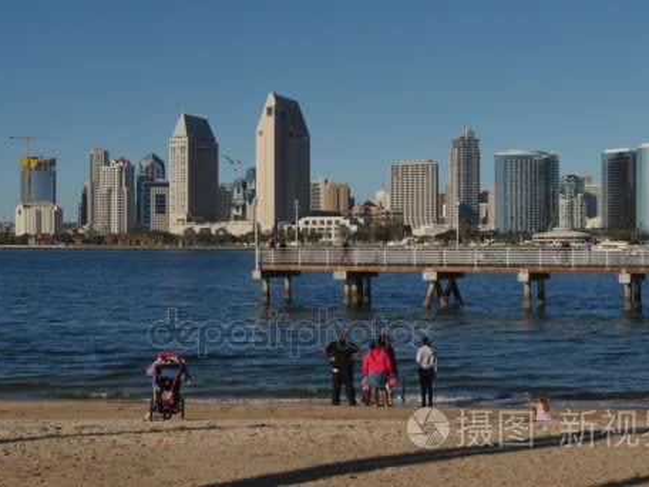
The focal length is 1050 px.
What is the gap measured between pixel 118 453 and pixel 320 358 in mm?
19339

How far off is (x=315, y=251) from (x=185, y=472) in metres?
42.4

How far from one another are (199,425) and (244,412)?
419cm

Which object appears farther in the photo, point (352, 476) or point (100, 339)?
point (100, 339)

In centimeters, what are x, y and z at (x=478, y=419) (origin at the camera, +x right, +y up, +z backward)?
(290, -330, -1986)

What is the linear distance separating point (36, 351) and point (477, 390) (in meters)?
18.9

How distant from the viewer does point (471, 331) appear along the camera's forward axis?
150ft

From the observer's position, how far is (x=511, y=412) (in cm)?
2203

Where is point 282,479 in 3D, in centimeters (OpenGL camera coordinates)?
(-56, -314, -1400)

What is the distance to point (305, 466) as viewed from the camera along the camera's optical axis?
1473 cm

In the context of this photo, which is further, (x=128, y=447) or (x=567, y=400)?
(x=567, y=400)

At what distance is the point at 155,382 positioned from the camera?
64.3 ft

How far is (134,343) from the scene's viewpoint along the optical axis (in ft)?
138

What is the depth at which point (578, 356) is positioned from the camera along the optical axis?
119 feet

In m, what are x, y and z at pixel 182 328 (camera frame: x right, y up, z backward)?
(-6.79, -4.06, -50.24)

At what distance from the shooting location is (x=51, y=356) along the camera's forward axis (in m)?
37.6

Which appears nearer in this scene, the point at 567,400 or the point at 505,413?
the point at 505,413

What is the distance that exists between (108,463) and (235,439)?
8.33 feet

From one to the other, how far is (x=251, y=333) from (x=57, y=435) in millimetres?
26850

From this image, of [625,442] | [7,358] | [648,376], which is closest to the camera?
[625,442]

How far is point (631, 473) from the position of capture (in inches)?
574

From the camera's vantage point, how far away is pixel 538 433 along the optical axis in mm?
17662

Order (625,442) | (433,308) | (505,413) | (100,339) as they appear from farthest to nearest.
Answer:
(433,308) → (100,339) → (505,413) → (625,442)
